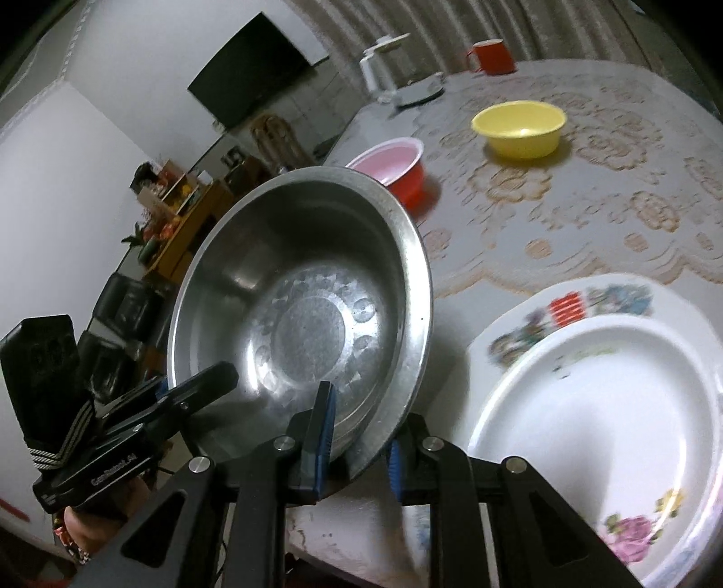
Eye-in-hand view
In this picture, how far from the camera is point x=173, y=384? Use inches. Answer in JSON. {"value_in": 6.1}
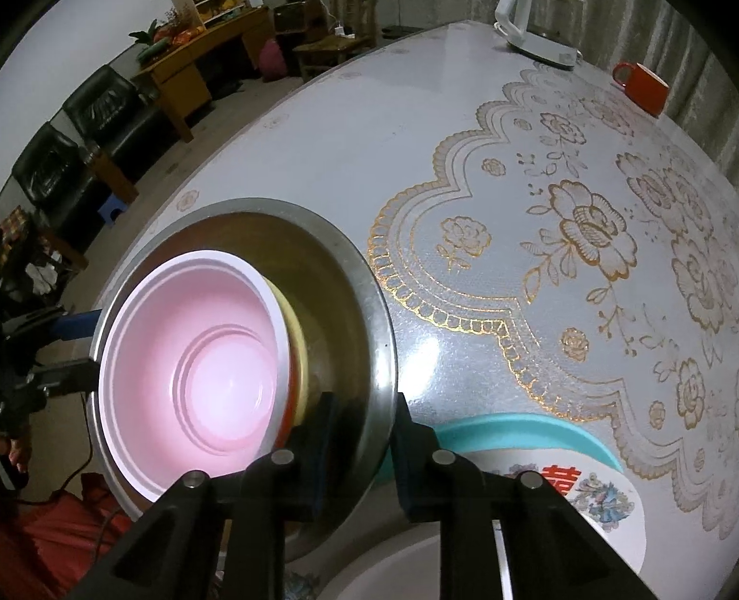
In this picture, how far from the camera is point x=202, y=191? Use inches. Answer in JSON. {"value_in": 9.0}
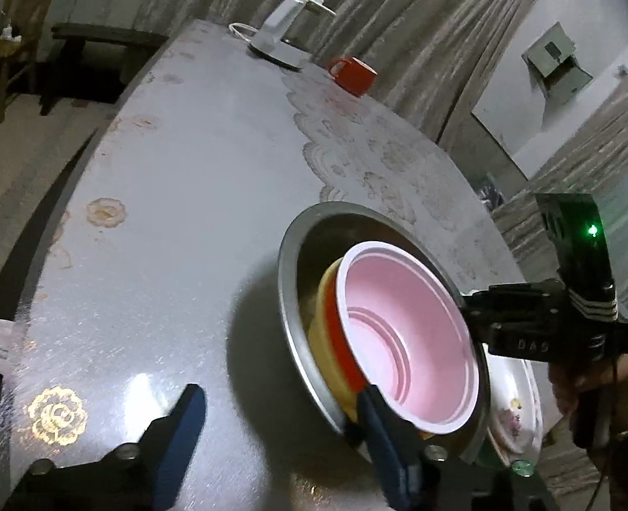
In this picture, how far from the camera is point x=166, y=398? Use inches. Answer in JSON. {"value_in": 4.8}
